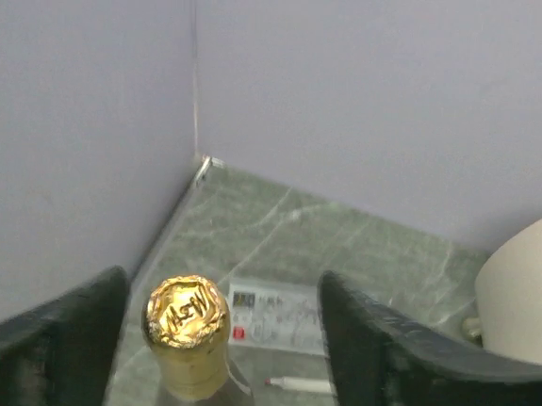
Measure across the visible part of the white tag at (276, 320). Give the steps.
Physical size ≈ 7.9 cm
Opposite edges: (273, 349), (281, 283)
Size in pixels = √((281 − 273)² + (349 − 283)²) = 66 px
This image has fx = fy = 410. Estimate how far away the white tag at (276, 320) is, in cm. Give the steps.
Depth = focal length × physical size / size in pixels = 410 × 7.9 / 66 = 49.1 cm
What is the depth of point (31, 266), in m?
0.317
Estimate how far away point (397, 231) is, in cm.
54.6
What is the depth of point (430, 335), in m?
0.086
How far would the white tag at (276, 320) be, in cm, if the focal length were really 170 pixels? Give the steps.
Depth = focal length × physical size / size in pixels = 170 × 7.9 / 66 = 20.3 cm
